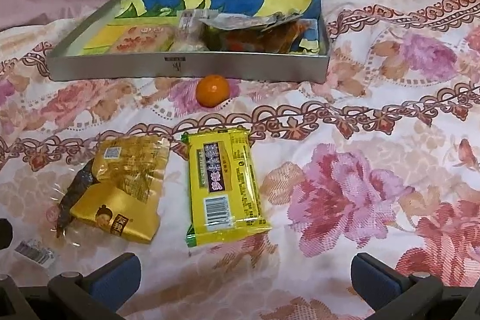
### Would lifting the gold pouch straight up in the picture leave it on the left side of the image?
yes

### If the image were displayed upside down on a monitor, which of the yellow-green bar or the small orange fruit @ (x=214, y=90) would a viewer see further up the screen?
the yellow-green bar

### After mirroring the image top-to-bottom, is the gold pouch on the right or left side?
left

